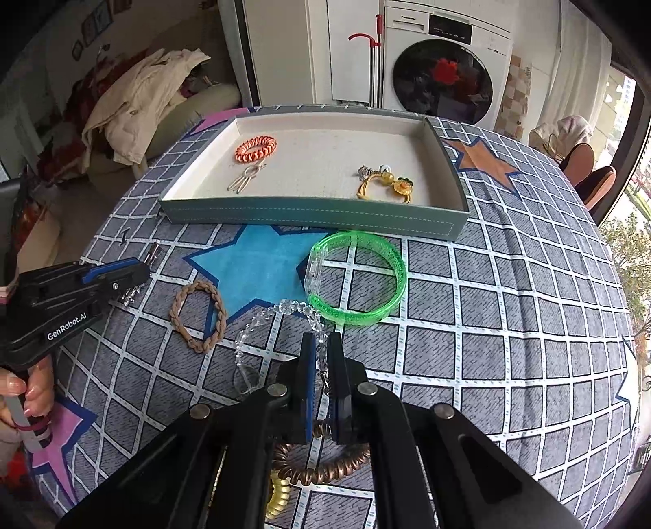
Between the point at 311,91 and the point at 296,474, the one lying at greater depth is the point at 311,91.
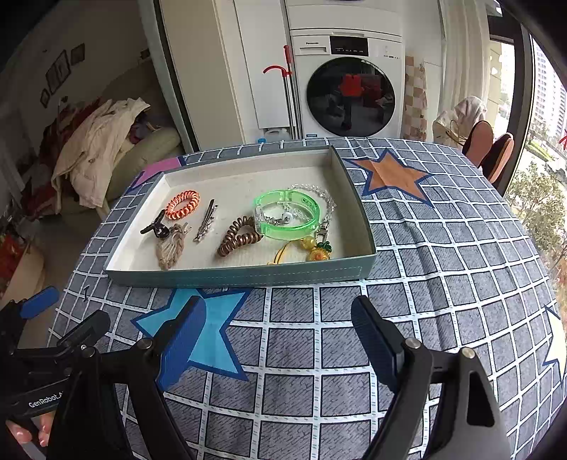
Between the point at 372,205 and the point at 211,63, the one lying at greater depth is the point at 211,63.
